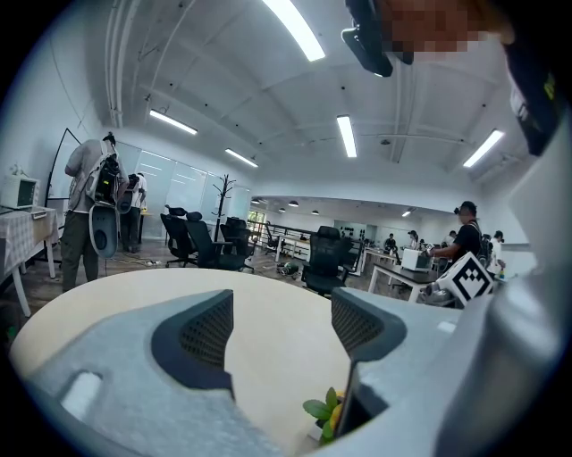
Can you tell how far the surface at (251,185) is from the camera?

It's 5.56 m away.

Ranking the surface at (323,249) and the surface at (340,203) by distance from the camera, which comes out farther?

It's the surface at (340,203).

Work out which of the surface at (315,326) and the surface at (180,252) is closer to the camera.

The surface at (315,326) sits closer.

